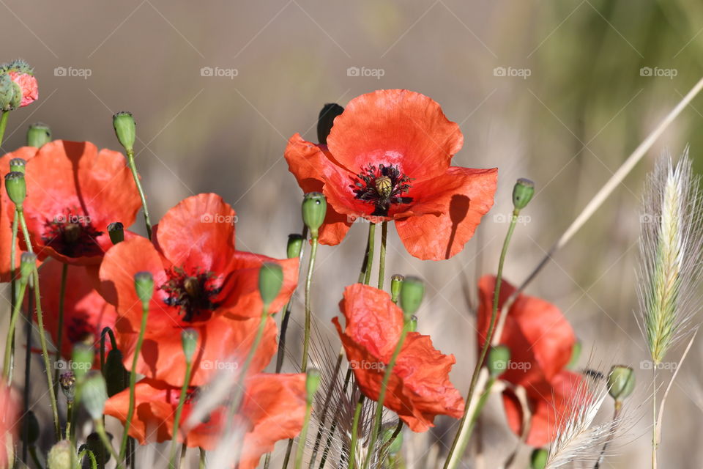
The camera is separated from the red poppy flower at (395, 173) by 41.9 cm.
Seen from the camera, the poppy seed pod at (314, 212) lies at a depth of 35.2 cm.
The surface at (522, 366) has a depth from the camera of 46.7 cm.
